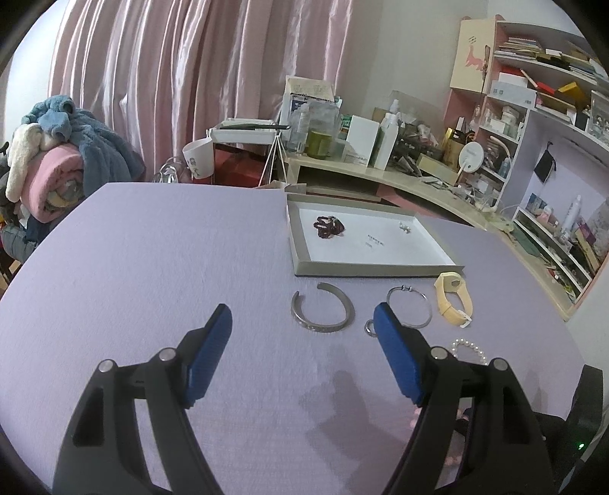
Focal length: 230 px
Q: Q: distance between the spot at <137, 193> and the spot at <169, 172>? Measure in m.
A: 0.412 m
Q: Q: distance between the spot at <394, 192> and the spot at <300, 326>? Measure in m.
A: 0.754 m
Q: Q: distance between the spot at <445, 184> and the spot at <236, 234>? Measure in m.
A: 1.019 m
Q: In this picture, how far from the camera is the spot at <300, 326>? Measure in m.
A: 0.234 m
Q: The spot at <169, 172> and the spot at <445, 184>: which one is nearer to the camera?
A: the spot at <169, 172>
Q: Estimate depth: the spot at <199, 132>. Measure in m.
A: 0.892 m
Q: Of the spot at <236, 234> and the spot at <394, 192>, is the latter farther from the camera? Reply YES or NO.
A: YES
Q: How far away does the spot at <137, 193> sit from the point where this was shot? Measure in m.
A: 0.397 m
